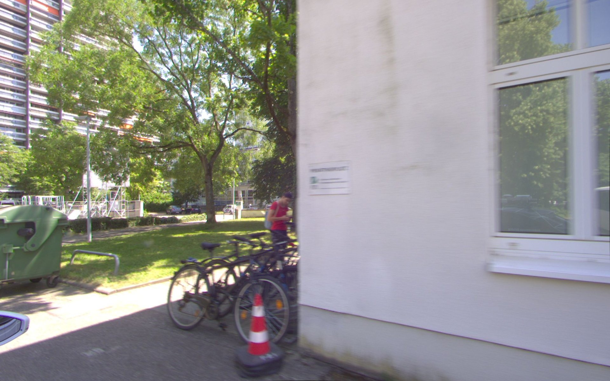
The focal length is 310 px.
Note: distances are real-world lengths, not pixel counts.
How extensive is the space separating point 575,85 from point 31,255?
743cm

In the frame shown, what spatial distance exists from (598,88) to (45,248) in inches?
295

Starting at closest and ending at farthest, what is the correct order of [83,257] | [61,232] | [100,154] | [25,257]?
[25,257]
[61,232]
[83,257]
[100,154]

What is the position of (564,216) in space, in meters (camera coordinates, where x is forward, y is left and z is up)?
(2.67, -2.21, -0.16)

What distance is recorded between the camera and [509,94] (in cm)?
276

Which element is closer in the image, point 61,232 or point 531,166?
point 531,166

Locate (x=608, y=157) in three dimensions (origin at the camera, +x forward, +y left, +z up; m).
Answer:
(2.49, -2.41, 0.30)

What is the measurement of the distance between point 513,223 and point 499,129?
2.92 ft

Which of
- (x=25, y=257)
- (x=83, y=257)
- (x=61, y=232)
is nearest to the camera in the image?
(x=25, y=257)

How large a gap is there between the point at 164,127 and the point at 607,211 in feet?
51.0

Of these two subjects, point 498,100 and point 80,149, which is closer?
point 498,100

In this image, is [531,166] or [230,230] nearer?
[531,166]

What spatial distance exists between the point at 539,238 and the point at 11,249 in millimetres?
7131

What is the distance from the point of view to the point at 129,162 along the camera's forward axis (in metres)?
18.1

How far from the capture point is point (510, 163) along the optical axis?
112 inches

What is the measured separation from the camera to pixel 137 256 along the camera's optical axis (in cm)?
796

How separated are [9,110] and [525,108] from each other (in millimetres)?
93123

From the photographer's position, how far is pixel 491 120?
221 cm

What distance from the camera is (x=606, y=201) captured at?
240cm

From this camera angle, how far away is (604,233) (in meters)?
2.24

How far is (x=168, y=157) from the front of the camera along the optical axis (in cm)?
2037

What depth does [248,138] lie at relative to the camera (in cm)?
2500

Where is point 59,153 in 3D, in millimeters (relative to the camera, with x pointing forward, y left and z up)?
(14207, 11201, 1876)
